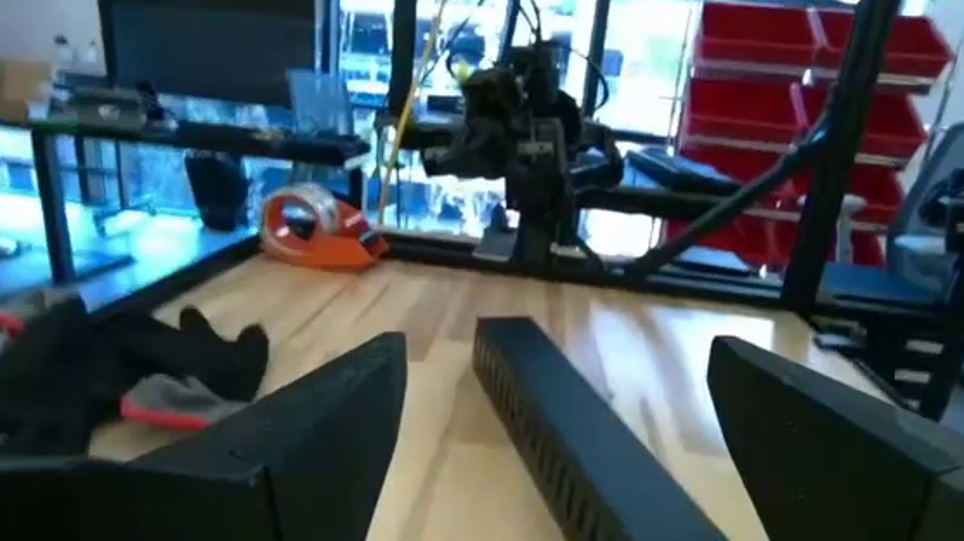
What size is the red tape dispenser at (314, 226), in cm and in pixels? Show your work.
Physical span ≈ 14.6 cm
Opposite edges: (261, 220), (377, 233)
Span in pixels = √((377 − 261)² + (233 − 220)²) = 117 px
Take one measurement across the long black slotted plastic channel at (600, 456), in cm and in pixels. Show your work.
Physical span ≈ 6.7 cm
Opposite edges: (547, 504), (630, 430)
Span in pixels = √((630 − 547)² + (504 − 430)²) = 111 px
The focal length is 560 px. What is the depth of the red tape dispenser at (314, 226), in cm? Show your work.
Depth = focal length × physical span / span in pixels = 560 × 14.6 / 117 = 69.9 cm
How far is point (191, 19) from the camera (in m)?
2.91
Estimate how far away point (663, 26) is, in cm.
334.8
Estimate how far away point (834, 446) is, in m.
0.07
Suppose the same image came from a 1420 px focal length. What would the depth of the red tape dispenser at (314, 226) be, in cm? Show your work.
Depth = focal length × physical span / span in pixels = 1420 × 14.6 / 117 = 177.2 cm
